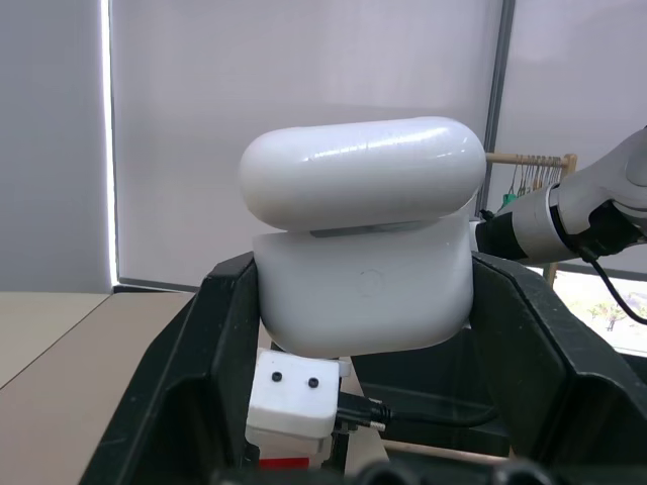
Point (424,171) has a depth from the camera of 0.078 m.
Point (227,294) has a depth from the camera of 0.076 m.
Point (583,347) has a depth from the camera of 0.061 m.
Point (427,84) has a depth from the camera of 0.973 m.
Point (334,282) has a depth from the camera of 0.088 m.
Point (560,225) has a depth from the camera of 0.315 m.
